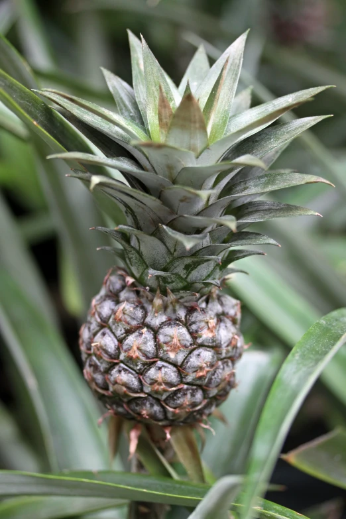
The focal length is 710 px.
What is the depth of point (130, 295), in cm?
44.0
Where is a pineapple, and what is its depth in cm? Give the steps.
Pixel: (177, 229)
Edge pixels: (154, 422), (199, 48)
Size in pixels = √((199 − 154)² + (422 − 48)²) = 377 px
Real size ≈ 22.7 cm
Distance = focal length × real size ÷ size in pixels = 710 × 22.7 ÷ 377 = 42.8 cm
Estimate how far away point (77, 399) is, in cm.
59.0
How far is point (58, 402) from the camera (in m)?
0.588
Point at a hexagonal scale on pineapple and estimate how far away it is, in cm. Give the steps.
Pixel: (138, 349)
Edge pixels: (130, 366), (148, 328)
Size in pixels = √((148 − 130)² + (366 − 328)²) = 42 px
Real size ≈ 2.5 cm
Distance = focal length × real size ÷ size in pixels = 710 × 2.5 ÷ 42 = 42.3 cm
